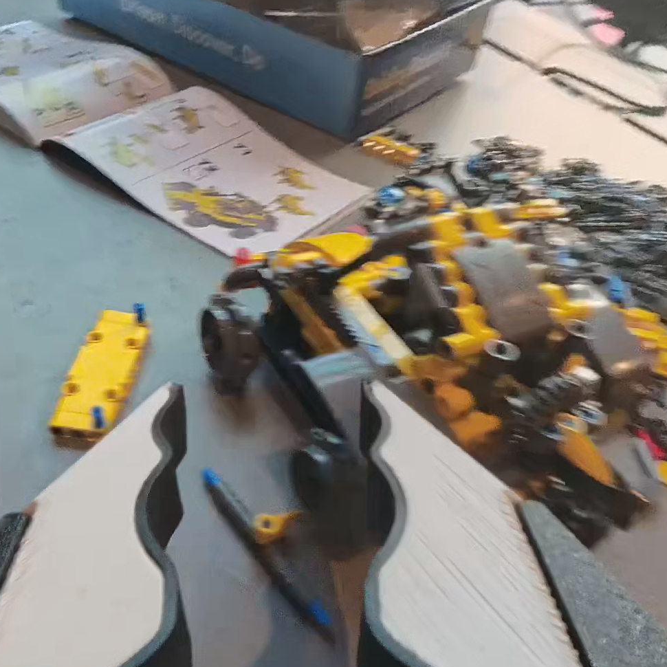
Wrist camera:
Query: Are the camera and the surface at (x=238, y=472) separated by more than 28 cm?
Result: no
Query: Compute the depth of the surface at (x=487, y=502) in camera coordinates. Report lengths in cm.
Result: 9.4
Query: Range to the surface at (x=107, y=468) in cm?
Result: 9.5
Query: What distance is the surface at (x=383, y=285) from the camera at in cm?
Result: 21.7
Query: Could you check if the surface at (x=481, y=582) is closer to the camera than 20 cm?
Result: yes
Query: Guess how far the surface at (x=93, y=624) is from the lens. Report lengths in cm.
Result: 6.3
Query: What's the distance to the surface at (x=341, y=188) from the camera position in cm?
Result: 39.7
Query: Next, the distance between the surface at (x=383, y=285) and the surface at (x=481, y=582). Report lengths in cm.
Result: 14.9
